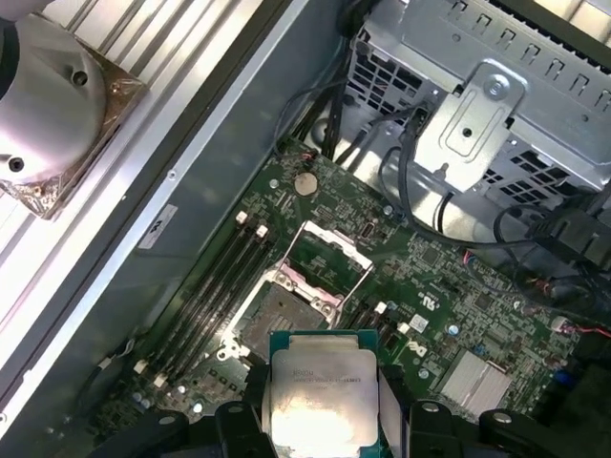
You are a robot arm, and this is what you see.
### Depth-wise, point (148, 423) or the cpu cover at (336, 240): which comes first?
point (148, 423)

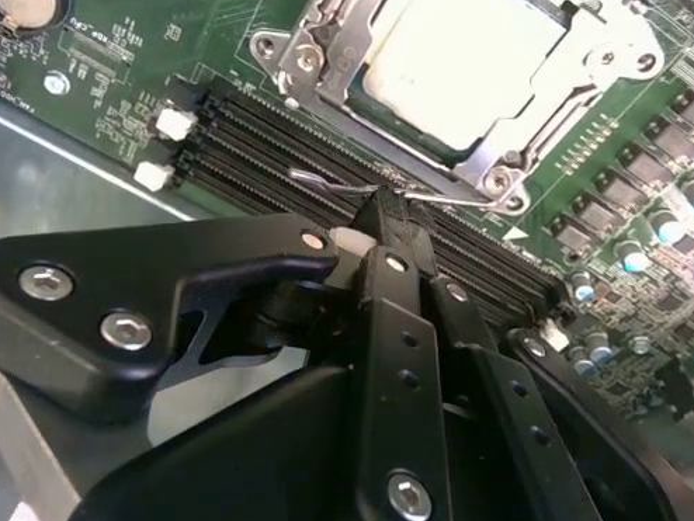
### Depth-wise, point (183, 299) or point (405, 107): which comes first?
point (183, 299)

